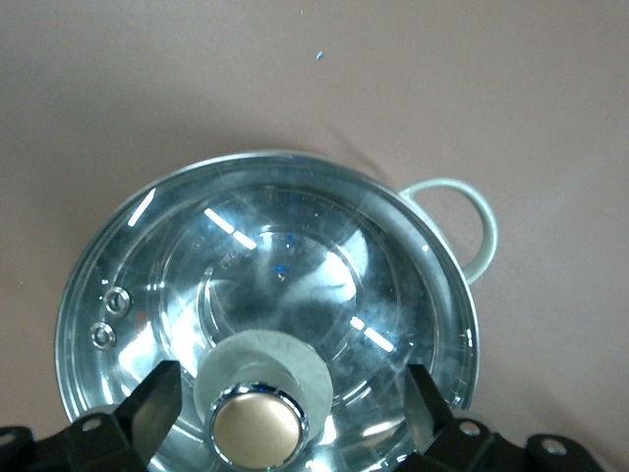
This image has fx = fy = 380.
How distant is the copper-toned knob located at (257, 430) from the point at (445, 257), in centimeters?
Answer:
12.6
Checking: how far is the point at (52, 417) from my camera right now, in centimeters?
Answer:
36.2
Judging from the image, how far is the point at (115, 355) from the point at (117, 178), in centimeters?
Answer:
16.3
